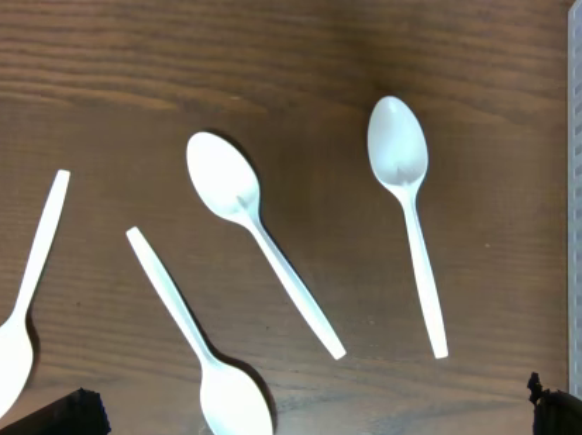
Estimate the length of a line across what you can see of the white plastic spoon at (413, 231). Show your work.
True size ≈ 17.1 cm
Opposite edges: (387, 97), (439, 358)
Size in the image = √((439 - 387)² + (358 - 97)²) = 266 px
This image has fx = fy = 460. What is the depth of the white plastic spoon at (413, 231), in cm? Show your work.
Depth = focal length × true size / size in the image = 460 × 17.1 / 266 = 29.6 cm
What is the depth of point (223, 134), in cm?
30.9
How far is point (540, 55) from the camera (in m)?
0.310
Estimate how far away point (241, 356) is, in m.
0.295
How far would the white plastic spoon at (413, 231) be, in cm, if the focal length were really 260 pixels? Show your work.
Depth = focal length × true size / size in the image = 260 × 17.1 / 266 = 16.7 cm
